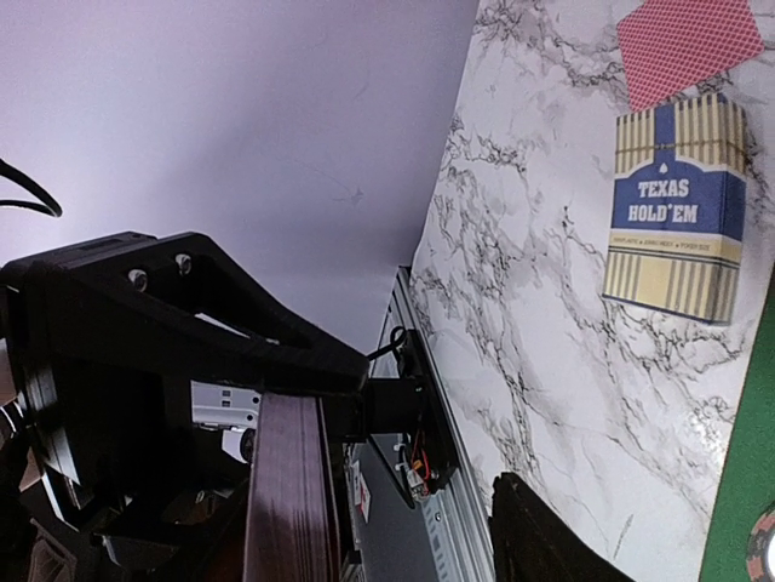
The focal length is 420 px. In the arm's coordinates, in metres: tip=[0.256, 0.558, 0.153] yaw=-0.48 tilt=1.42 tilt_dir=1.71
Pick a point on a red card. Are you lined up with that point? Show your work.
Red card: pixel (676, 43)
Where the gripper would land if lowered straight down: (708, 450)
Gap right in the image ≈ 0.071 m, after correcting for the viewing angle (in raw pixels, the point is left of the landing spot)
Gap up in the image ≈ 0.174 m
Image right, in the arm's axes = (cos(yaw), sin(yaw)) = (cos(-0.48), sin(-0.48)) = (0.887, -0.462)
Image up, in the arm's axes = (-sin(yaw), cos(yaw)) = (0.462, 0.887)
Move = gap right · image right + gap up · image up = 0.071 · (0.887, -0.462) + 0.174 · (0.462, 0.887) = (0.143, 0.122) m
Target = tip + move = (0.256, 0.558) + (0.143, 0.122) = (0.399, 0.680) m
Length of the move = √(0.143² + 0.122²) = 0.188 m
Lined up (within 0.02 m)? 0.188 ≥ 0.02, so no
